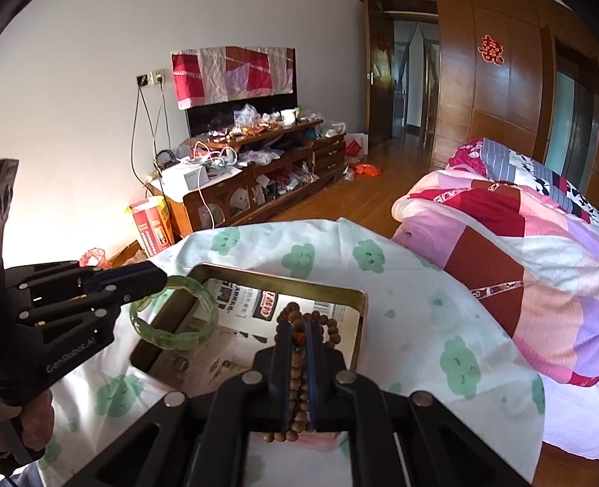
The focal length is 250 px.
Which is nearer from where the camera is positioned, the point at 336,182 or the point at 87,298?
the point at 87,298

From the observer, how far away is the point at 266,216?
4.993 ft

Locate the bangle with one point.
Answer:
(176, 313)

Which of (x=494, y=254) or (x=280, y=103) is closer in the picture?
(x=494, y=254)

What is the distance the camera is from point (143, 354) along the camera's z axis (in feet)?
0.622

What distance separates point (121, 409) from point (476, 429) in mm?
343

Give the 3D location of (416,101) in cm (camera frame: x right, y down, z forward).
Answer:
(210.6, -260.1, 363.9)

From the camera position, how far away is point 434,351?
0.208 m

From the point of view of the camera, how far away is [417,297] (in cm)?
26.8

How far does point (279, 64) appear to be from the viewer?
4.632 feet

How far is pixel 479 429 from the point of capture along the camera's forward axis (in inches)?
5.20

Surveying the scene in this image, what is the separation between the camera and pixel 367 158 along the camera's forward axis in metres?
2.589

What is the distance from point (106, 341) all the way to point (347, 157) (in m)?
2.523

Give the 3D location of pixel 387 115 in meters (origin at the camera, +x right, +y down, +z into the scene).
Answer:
(1.275, -1.875, 3.140)

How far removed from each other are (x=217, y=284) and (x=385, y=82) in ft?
11.713

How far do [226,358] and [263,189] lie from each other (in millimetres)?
1349

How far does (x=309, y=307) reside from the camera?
10.47 inches

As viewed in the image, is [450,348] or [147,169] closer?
[450,348]

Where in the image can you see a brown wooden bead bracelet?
[303,388]
